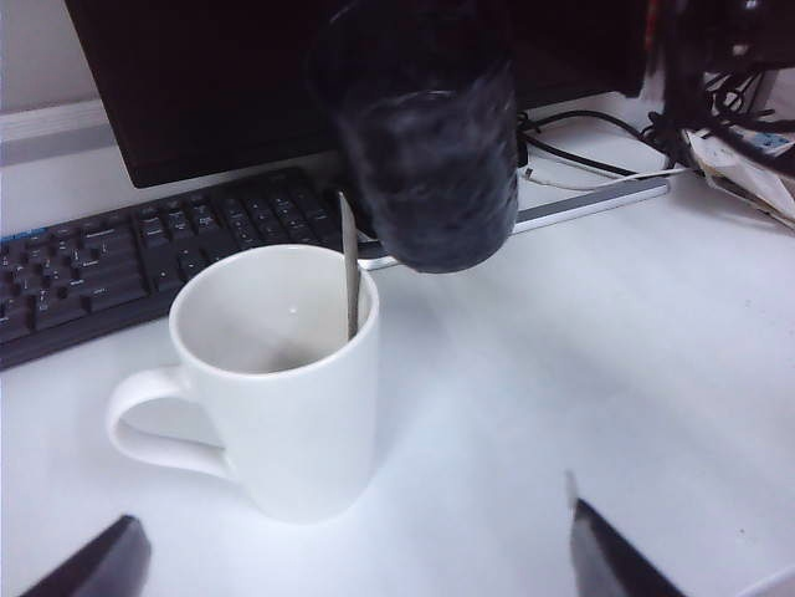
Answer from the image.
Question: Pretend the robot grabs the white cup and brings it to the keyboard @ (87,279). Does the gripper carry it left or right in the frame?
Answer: left

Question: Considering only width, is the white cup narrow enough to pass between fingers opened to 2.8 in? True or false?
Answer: false

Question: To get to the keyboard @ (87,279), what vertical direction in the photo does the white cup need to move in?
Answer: up

